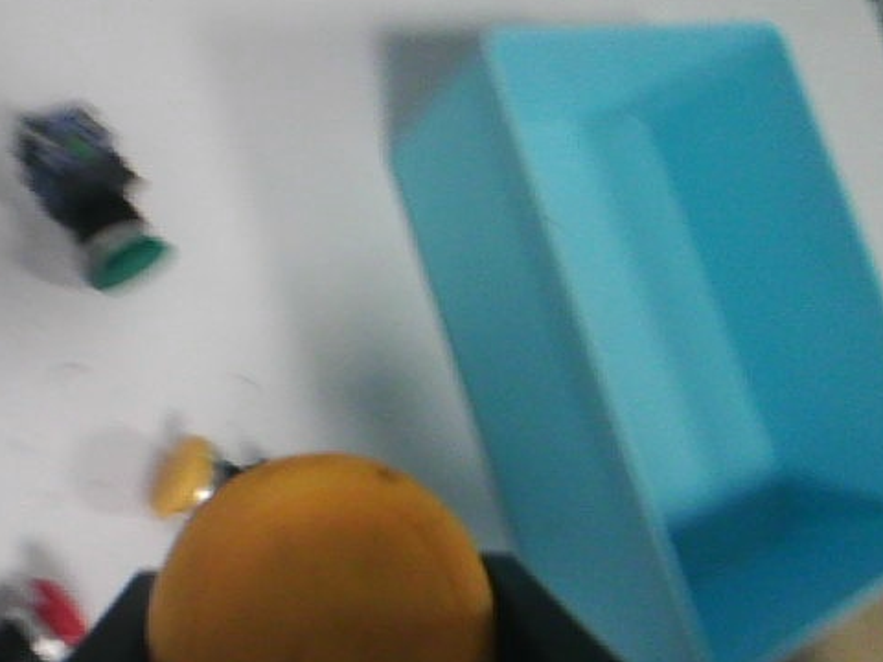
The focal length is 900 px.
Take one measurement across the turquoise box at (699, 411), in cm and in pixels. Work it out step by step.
Real size ≈ 30.2 cm
Edges: (574, 27), (779, 657)
Size in the image = √((779 − 574)² + (657 − 27)²) = 663 px
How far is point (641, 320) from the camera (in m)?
0.561
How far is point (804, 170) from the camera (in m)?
0.544
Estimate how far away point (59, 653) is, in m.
0.330
